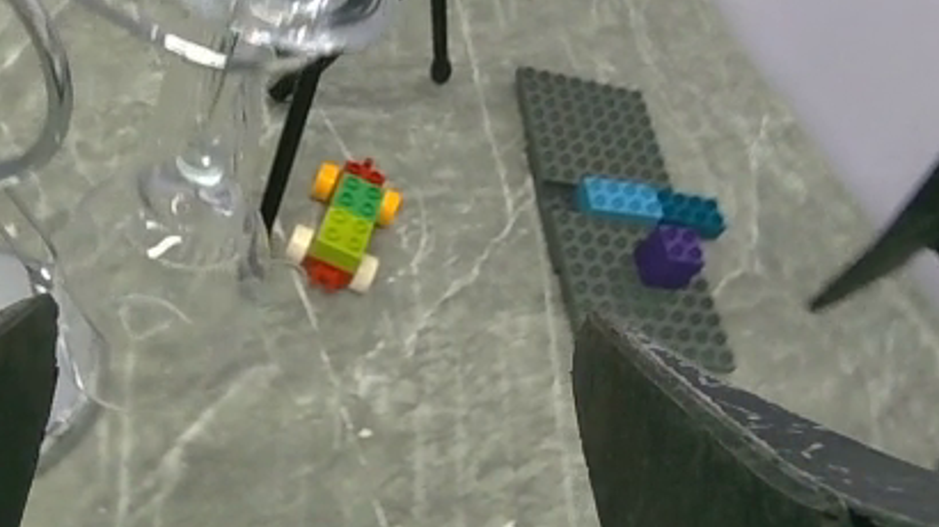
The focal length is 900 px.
Input: I want to know how far the small toy brick car at (335, 257) is from the purple brick at (669, 255).
a: 53.0 cm
b: 12.4 cm
c: 6.0 cm
d: 25.6 cm
Output: d
Input: What's the minimum gripper opening that fits around the purple brick?
a: 2.4 cm
b: 4.8 cm
c: 9.5 cm
Output: b
Input: Which has the larger distance to the camera, the baseplate or the purple brick?
a: the baseplate
b: the purple brick
Output: a
Input: Give the depth of the small toy brick car relative to the camera.
a: 58.9 cm
b: 41.8 cm
c: 82.9 cm
d: 116.8 cm
Output: a
